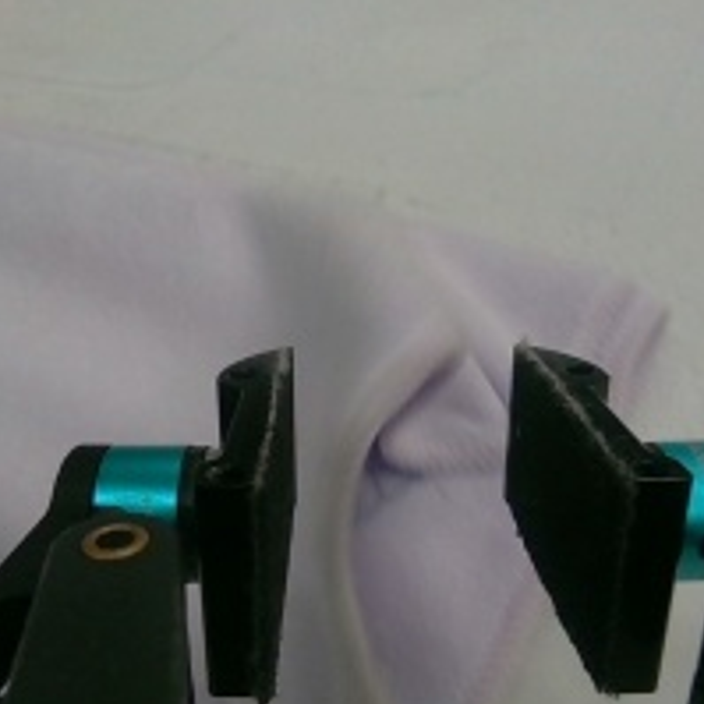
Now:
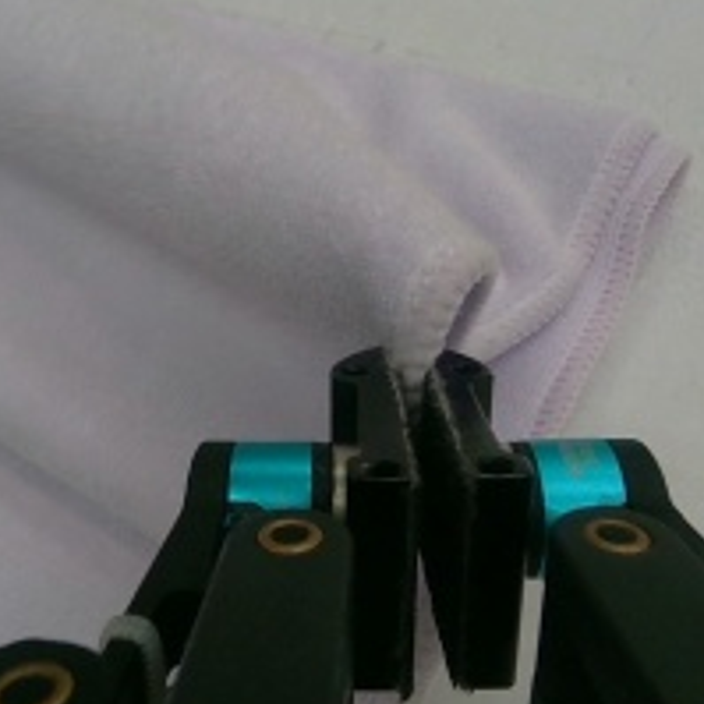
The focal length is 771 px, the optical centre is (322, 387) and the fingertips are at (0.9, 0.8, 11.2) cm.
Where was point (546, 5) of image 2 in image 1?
[533, 159]
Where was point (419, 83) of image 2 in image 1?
[417, 234]
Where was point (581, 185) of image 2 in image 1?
[567, 340]
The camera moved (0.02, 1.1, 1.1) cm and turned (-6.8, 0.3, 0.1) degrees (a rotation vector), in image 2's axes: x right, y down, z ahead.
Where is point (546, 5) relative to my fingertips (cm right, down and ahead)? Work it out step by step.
Match in image 1: (533, 159)
Lens distortion: small
Without the rotation = (533, 159) rotated by (6.8, -0.3, -0.1) degrees = (537, 55)
Parallax in y = 55 - 5 = 50 px
Pixels from centre = 55 - 387 = -332 px
Depth = (focal length * move down - pixels from centre * move ahead) / parallax = (771 * 1.1 - (-332) * 1.1) / 50 = (848.1 - (-365.2)) / 50 = 1213.3 / 50 = 24.3 cm
Right of the camera = (x - centre x) * depth / focal length = (546 - 322) * 24.3 / 771 = 7.1 cm
Down from the camera = (y - centre y) * depth / focal length = (5 - 387) * 24.3 / 771 = -12.0 cm
Offset = (right, down, depth) - fingertips = (7.1, -12.0, 24.3) - (0.9, 0.8, 11.2) = (6.2, -12.8, 13.1) cm
Between the fingers? no
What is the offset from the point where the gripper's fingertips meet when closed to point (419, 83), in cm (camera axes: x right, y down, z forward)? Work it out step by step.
Match in image 1: (417, 234)
Lens distortion: small
Without the rotation = (417, 234) rotated by (6.8, -0.3, -0.1) degrees = (415, 136)
Parallax in y = 136 - 83 = 53 px
Pixels from centre = 136 - 387 = -251 px
Depth = (focal length * move down - pixels from centre * move ahead) / parallax = (771 * 1.1 - (-251) * 1.1) / 53 = (848.1 - (-276.1)) / 53 = 1124.2 / 53 = 21.2 cm
Right of the camera = (x - centre x) * depth / focal length = (419 - 322) * 21.2 / 771 = 2.7 cm
Down from the camera = (y - centre y) * depth / focal length = (83 - 387) * 21.2 / 771 = -8.4 cm
Offset = (right, down, depth) - fingertips = (2.7, -8.4, 21.2) - (0.9, 0.8, 11.2) = (1.8, -9.2, 10.0) cm
Between the fingers? no
